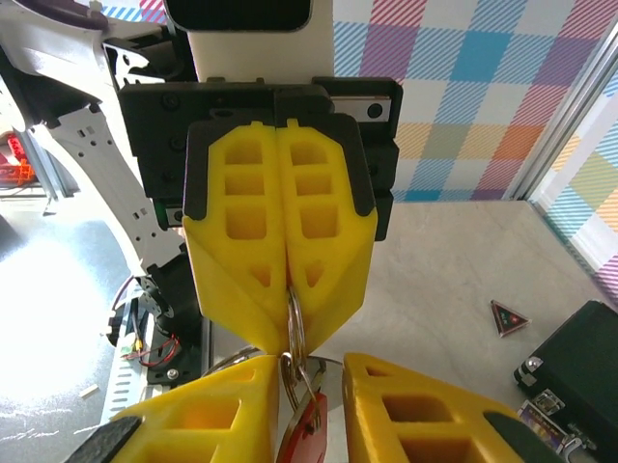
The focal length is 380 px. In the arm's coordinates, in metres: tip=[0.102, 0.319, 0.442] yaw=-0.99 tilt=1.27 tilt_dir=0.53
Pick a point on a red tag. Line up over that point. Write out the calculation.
Red tag: pixel (305, 446)
Spot straight below the gripper: (310, 375)
Offset right in the picture ≈ 0.001 m
Offset up in the picture ≈ -0.011 m
Picture right, in the arm's axes = (cos(yaw), sin(yaw)) = (cos(-0.99), sin(-0.99)) = (0.549, -0.836)
Picture up, in the arm's axes = (-sin(yaw), cos(yaw)) = (0.836, 0.549)
Move = offset right × picture right + offset up × picture up = 0.001 × (0.549, -0.836) + (-0.011) × (0.836, 0.549) = (-0.009, -0.007) m
Goal = tip + move = (0.102, 0.319) + (-0.009, -0.007) = (0.093, 0.312) m
Length of the move = √((-0.009)² + (-0.007)²) = 0.011 m
Already lined up (within 0.02 m)? 0.011 < 0.02, so yes
